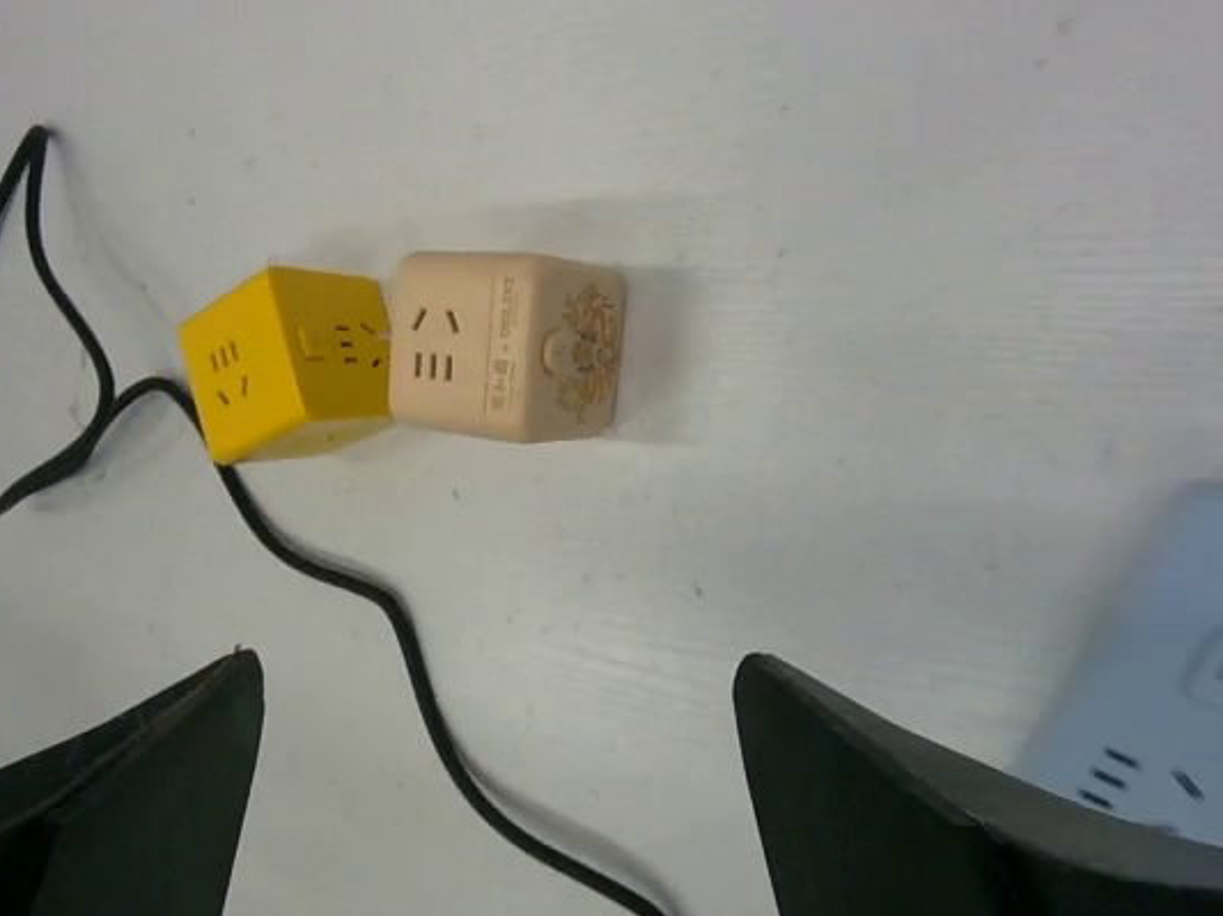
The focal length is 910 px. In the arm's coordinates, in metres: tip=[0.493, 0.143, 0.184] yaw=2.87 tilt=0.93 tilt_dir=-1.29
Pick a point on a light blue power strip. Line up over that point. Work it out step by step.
Light blue power strip: pixel (1127, 747)
Spot straight below the gripper: (807, 567)
Offset right in the picture ≈ 0.088 m
Offset up in the picture ≈ -0.036 m
Picture right, in the arm's axes = (cos(yaw), sin(yaw)) = (cos(2.87), sin(2.87)) = (-0.963, 0.268)
Picture up, in the arm's axes = (-sin(yaw), cos(yaw)) = (-0.268, -0.963)
Move = offset right · picture right + offset up · picture up = 0.088 · (-0.963, 0.268) + (-0.036) · (-0.268, -0.963) = (-0.075, 0.058) m
New position = tip + move = (0.493, 0.143) + (-0.075, 0.058) = (0.418, 0.201) m
Distance to move = √((-0.075)² + 0.058²) = 0.095 m
Lined up before the move (within 0.02 m)? 0.095 ≥ 0.02, so no
